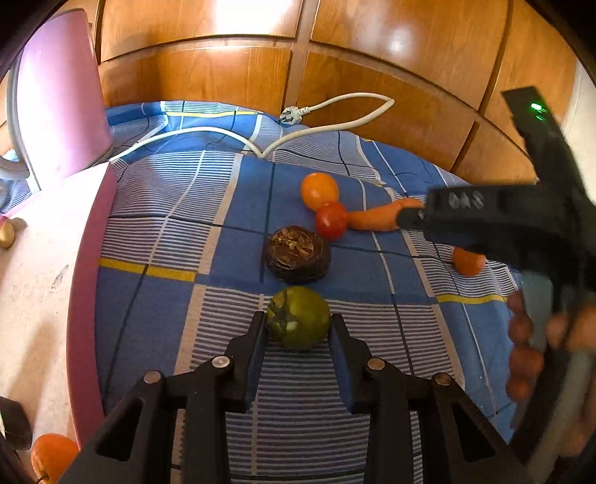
If a sonar at the camera pinged, whose echo would come back first, the red tomato seen at (330, 220) or the green tomato seen at (298, 317)?
=> the green tomato
To keep the part of the blue checked cloth seen at (179, 238) in the shot while discarding one half, right or left, which half goes?
=> right
